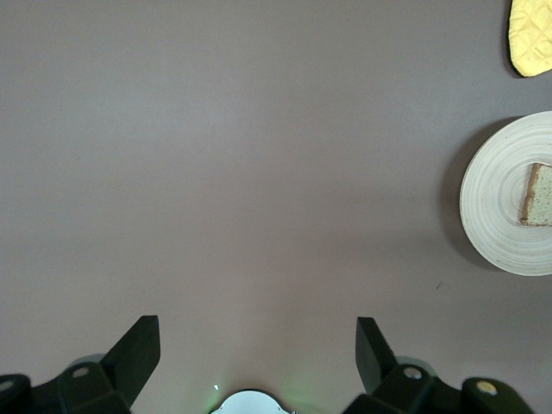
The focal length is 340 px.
Estimate depth: the plate at (495,198).
[A] 13.3 cm
[B] 28.7 cm
[C] 62.0 cm
C
Camera-to-point at (289,264) range?
[A] 66.9 cm
[B] 123.4 cm
A
Figure out whether the point at (63,388) or the point at (329,304) is nearer the camera.
[A] the point at (329,304)
[B] the point at (63,388)
B
If you stretched a string from the point at (289,264) straight to the plate at (495,198), how long would it be?
[A] 40.8 cm
[B] 73.9 cm
A
From this vantage point, how far off is the point at (88,181)?
[A] 96.8 cm
[B] 64.3 cm
[C] 28.3 cm
[D] 42.7 cm
B
Where along the depth axis is the point at (304,262), counting from the camera?
[A] 101.7 cm
[B] 66.8 cm
B
